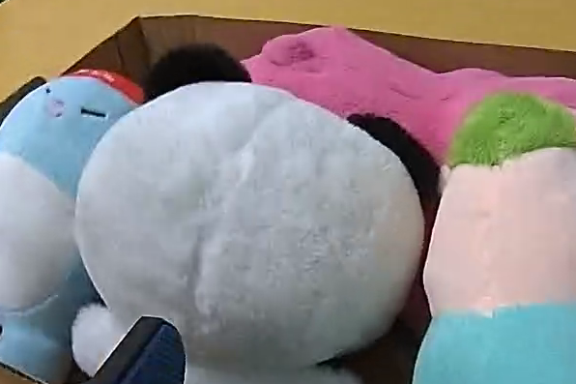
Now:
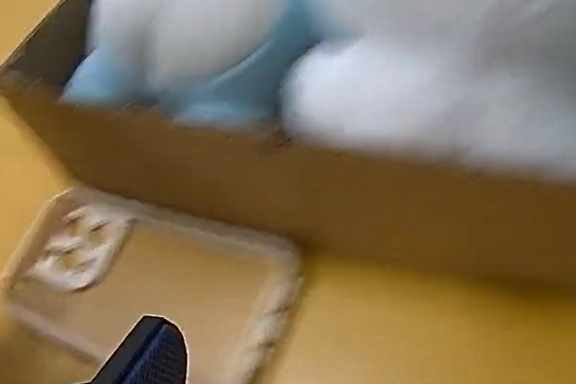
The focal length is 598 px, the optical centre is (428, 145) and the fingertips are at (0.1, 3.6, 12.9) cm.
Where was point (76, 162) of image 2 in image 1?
out of view
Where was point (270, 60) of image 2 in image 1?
[61, 305]
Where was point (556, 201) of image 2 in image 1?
out of view
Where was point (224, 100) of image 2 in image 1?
[32, 328]
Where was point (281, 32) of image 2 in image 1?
[68, 286]
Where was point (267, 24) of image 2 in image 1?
[57, 279]
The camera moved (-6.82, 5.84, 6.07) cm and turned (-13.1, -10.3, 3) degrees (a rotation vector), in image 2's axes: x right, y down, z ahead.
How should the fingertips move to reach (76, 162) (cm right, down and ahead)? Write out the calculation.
Same point in image 1: out of view, so can't triangulate
Estimated depth ≈ 25.3 cm
Right of the camera ≈ -17.0 cm
Down from the camera ≈ 0.9 cm
Offset = (right, down, depth) − fingertips = (-17.0, 0.9, 25.3) − (0.1, 3.6, 12.9) = (-17.1, -2.7, 12.4) cm
If I closed now, would that point be between the fingertips? no
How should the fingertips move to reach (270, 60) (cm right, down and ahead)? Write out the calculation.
Same point in image 1: (61, 305)
Lens distortion: too large to triangulate
Estimated depth ≈ 23.4 cm
Right of the camera ≈ -6.4 cm
Down from the camera ≈ -3.4 cm
Offset = (right, down, depth) − fingertips = (-6.4, -3.4, 23.4) − (0.1, 3.6, 12.9) = (-6.5, -7.0, 10.5) cm
If I closed now, would that point be between the fingertips? no
